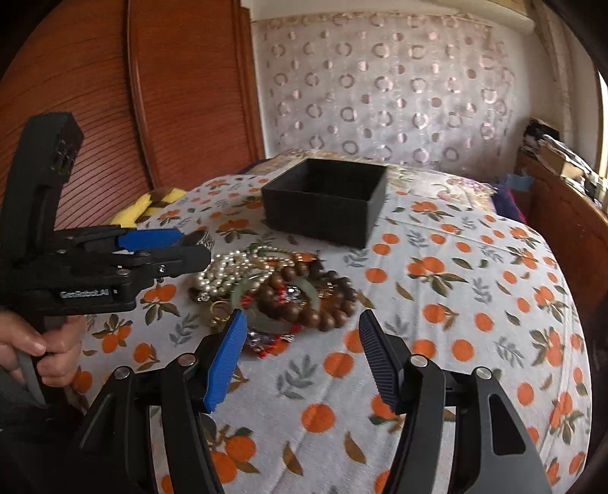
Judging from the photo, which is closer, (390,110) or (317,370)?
(317,370)

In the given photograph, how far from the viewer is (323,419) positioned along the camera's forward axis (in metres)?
0.121

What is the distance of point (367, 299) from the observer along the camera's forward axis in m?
0.195

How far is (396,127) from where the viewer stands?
1.680 metres

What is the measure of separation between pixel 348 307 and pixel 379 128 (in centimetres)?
205.5

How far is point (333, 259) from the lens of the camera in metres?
0.239

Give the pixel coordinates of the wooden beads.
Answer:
[304, 300]

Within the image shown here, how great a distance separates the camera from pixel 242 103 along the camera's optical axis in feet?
3.702

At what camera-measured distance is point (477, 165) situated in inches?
59.26

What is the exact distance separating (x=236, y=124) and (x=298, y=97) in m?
1.066

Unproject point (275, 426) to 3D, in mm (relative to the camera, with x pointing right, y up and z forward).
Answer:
(-17, -107, 118)

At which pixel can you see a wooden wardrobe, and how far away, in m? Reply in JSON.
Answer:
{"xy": [133, 113], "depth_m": 0.604}

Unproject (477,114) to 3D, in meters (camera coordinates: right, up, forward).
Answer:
(1.445, 1.167, 1.252)

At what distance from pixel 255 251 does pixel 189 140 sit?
962mm

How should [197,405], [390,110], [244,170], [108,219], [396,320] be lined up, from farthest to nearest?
[390,110] > [244,170] > [108,219] > [396,320] > [197,405]

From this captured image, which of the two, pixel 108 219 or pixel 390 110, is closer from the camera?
pixel 108 219

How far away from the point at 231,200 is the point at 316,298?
0.270m

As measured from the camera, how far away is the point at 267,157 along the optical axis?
2358 millimetres

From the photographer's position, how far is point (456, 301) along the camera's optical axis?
17.8 centimetres
